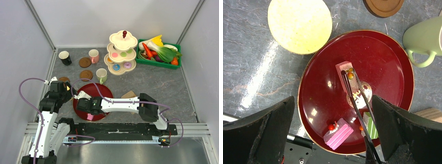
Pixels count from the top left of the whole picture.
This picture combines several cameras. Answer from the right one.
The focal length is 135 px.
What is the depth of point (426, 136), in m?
0.06
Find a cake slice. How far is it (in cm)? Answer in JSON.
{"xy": [341, 68], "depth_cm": 27.2}
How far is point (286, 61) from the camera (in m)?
0.27
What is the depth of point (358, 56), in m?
0.31
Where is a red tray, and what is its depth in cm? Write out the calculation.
Location: (322, 102)
Edges: (307, 132), (399, 46)
Span in the image = sqrt((399 - 307)^2 + (132 - 46)^2) = 126 px
True span ≈ 29.2 cm
Distance = focal length * true span / span in the image = 135 * 29.2 / 126 = 31.3 cm
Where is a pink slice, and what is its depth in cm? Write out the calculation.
Location: (339, 133)
Edges: (327, 145), (347, 123)
Span in the image = sqrt((347 - 327)^2 + (145 - 123)^2) = 30 px
True span ≈ 6.6 cm
Distance = focal length * true span / span in the image = 135 * 6.6 / 30 = 29.7 cm
